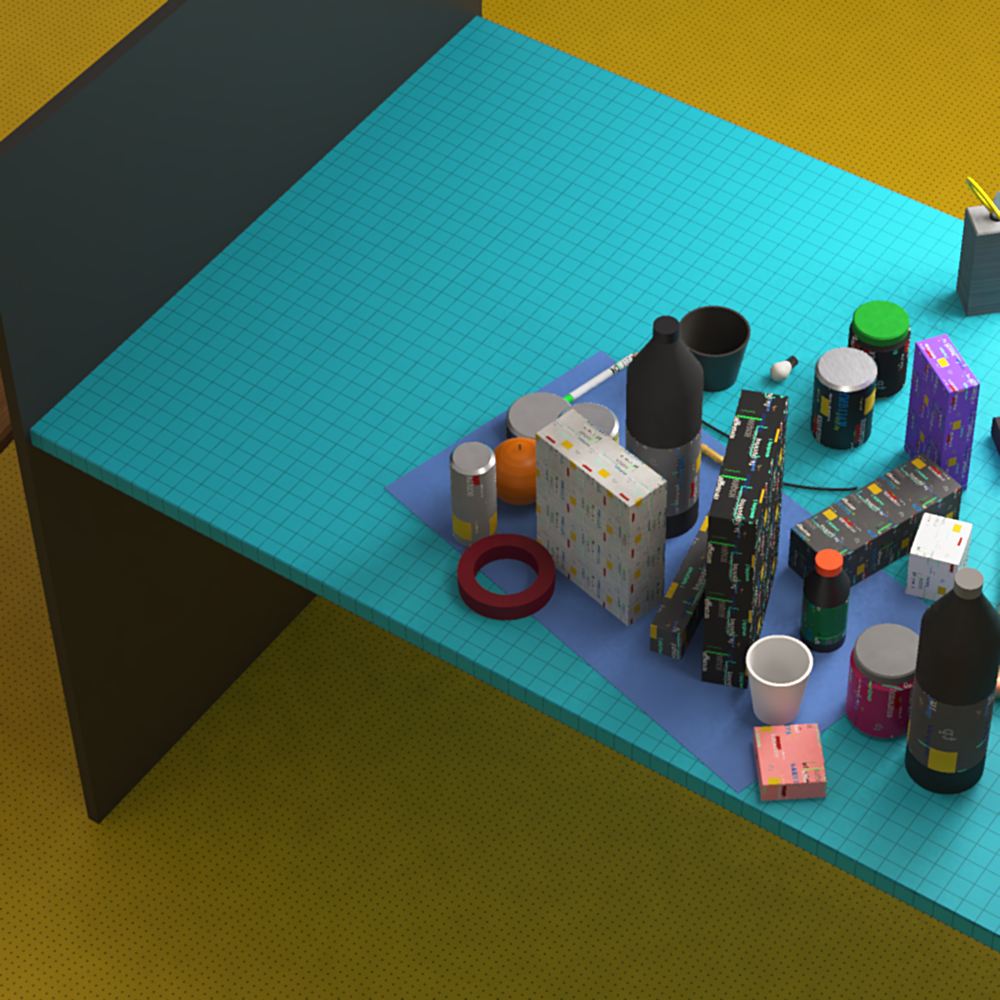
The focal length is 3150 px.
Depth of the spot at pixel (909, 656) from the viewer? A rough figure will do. 3.5 m
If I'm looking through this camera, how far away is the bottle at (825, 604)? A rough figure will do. 3.5 m
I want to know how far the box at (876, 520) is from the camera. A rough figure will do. 3.6 m
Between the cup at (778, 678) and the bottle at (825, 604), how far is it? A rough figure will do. 0.1 m
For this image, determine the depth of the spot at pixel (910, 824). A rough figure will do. 3.4 m
